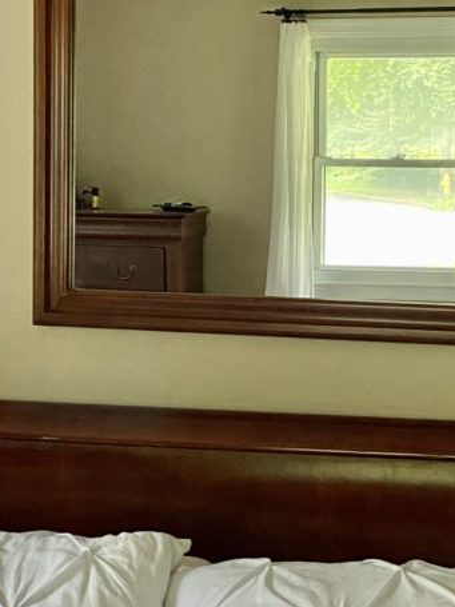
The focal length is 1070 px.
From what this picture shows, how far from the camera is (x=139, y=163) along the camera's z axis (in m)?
2.02

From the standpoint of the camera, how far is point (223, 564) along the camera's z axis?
1.76m

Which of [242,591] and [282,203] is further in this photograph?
[282,203]

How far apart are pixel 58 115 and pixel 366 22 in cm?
59

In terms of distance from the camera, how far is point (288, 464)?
193cm

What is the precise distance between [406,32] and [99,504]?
3.36 ft

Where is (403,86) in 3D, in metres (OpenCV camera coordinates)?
(0.31, -0.39, 1.92)

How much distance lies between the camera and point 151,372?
81.2 inches

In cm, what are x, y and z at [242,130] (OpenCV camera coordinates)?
(3, -32, 199)

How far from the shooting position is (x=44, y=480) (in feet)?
6.57

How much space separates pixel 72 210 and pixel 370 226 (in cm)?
56

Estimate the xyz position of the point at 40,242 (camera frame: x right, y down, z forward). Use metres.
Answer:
(-0.36, -0.12, 2.05)

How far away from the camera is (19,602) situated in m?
1.68

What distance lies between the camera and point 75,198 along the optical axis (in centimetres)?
204

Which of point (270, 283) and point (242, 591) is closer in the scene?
point (242, 591)

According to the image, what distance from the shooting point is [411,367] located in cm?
197

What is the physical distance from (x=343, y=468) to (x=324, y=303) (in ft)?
0.99

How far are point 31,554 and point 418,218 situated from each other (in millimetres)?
888

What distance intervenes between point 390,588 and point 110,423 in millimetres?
620

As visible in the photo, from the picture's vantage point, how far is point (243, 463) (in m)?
1.94
